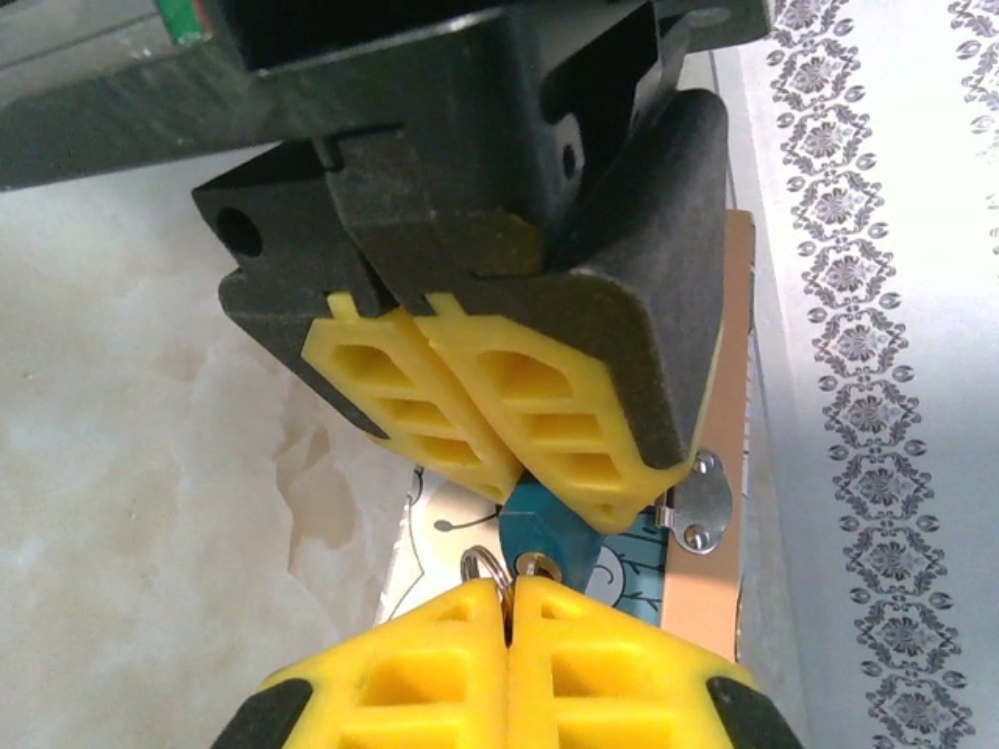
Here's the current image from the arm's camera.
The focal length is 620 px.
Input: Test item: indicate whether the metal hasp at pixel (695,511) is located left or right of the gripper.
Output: Right
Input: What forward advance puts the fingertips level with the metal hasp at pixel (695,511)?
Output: About 3.1 cm
